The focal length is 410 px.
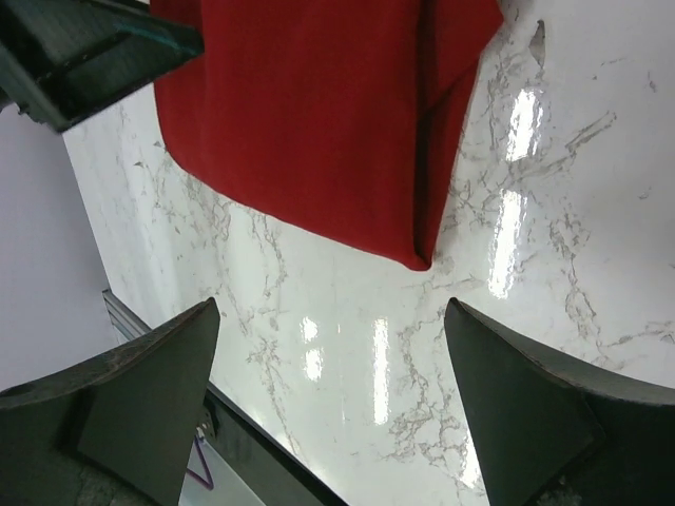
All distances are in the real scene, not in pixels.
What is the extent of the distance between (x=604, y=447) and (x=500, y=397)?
0.128 feet

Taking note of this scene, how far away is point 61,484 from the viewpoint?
6.6 centimetres

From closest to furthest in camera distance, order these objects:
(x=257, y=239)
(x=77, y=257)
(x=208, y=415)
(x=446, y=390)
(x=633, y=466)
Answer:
1. (x=633, y=466)
2. (x=446, y=390)
3. (x=257, y=239)
4. (x=208, y=415)
5. (x=77, y=257)

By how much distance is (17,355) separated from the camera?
0.736 m

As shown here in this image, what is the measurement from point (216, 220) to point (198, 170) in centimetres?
10.1

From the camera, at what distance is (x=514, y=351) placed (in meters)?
0.094

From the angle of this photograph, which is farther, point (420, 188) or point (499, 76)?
point (420, 188)

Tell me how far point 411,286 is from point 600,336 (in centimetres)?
9.5

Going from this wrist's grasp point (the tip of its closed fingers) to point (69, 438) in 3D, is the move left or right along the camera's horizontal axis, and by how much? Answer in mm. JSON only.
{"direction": "left", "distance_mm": 41}

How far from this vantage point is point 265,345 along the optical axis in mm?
391

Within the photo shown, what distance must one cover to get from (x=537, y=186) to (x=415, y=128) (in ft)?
0.186

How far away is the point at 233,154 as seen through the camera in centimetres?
23.6

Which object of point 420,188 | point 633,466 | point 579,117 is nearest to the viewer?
point 633,466

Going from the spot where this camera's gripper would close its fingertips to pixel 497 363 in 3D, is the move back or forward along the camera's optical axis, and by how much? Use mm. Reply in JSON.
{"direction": "back", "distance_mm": 47}

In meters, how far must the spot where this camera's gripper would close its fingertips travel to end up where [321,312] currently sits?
0.160

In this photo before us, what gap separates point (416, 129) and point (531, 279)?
85 millimetres

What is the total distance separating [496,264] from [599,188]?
5.5cm

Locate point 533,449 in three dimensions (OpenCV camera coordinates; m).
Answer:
(0.040, 0.040, 0.083)

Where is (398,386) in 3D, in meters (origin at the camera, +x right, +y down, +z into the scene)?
(0.042, 0.088, 0.274)

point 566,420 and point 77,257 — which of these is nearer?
point 566,420

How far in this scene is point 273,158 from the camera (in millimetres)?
222

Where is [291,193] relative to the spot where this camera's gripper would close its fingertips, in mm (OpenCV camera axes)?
(-22, -54, 76)

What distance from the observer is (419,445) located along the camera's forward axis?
28.0 cm

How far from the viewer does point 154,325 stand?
0.636 m

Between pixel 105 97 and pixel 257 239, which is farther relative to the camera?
pixel 257 239

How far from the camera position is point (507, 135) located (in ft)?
0.557

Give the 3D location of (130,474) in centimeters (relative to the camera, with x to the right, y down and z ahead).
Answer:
(-4.3, 4.6, 8.6)
